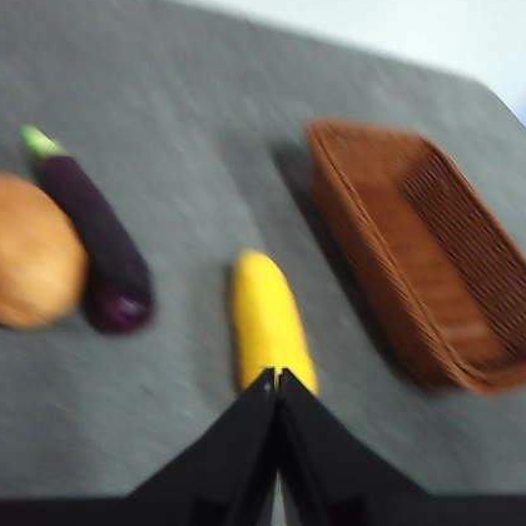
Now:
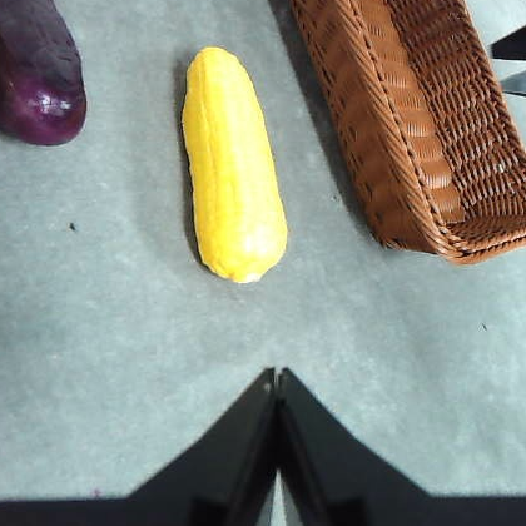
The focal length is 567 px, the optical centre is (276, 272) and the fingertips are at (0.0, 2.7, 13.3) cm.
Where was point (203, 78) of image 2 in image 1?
[243, 275]
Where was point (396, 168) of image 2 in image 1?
[412, 322]
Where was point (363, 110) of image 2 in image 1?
[382, 282]
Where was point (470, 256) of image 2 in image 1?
[494, 385]
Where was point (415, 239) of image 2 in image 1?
[441, 377]
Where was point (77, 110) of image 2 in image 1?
[148, 307]
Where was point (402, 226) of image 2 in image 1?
[429, 368]
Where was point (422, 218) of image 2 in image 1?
[439, 357]
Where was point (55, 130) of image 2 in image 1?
[133, 323]
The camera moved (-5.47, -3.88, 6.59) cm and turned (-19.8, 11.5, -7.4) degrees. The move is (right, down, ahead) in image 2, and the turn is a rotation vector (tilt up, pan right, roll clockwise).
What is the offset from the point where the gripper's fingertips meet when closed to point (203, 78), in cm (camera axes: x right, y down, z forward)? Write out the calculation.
Match in image 1: (243, 275)
Lens distortion: small
Without the rotation = (243, 275) rotated by (19.8, -11.5, 7.4) degrees = (133, 55)
Parallax in x = 133 - 203 = -70 px
Pixels from centre = 133 - 276 = -143 px
Depth = (focal length * move right - pixels from centre * move ahead) / parallax = (567 * (-5.47) - (-143) * 6.59) / (-70) = (-3101.49 - (-942.37)) / (-70) = -2159.12 / (-70) = 30.8 cm
Right of the camera = (x - centre x) * depth / focal length = (203 - 276) * 30.8 / 567 = -4.0 cm
Down from the camera = (y - centre y) * depth / focal length = (78 - 272) * 30.8 / 567 = -10.5 cm
From the fingertips = (right, down, depth) - fingertips = (-4.0, -10.5, 30.8) - (0.0, 2.7, 13.3) = (-4.0, -13.2, 17.5) cm
Between the fingers? no
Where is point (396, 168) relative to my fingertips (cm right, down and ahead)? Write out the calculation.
Match in image 1: (412, 322)
Lens distortion: small
Without the rotation = (412, 322) rotated by (19.8, -11.5, 7.4) degrees = (302, 134)
Parallax in x = 302 - 396 = -94 px
Pixels from centre = 302 - 276 = 26 px
Depth = (focal length * move right - pixels from centre * move ahead) / parallax = (567 * (-5.47) - 26 * 6.59) / (-94) = (-3101.49 - 171.34) / (-94) = -3272.83 / (-94) = 34.8 cm
Right of the camera = (x - centre x) * depth / focal length = (396 - 276) * 34.8 / 567 = 7.4 cm
Down from the camera = (y - centre y) * depth / focal length = (168 - 272) * 34.8 / 567 = -6.4 cm
From the fingertips = (right, down, depth) - fingertips = (7.4, -6.4, 34.8) - (0.0, 2.7, 13.3) = (7.4, -9.1, 21.5) cm
Between the fingers? no
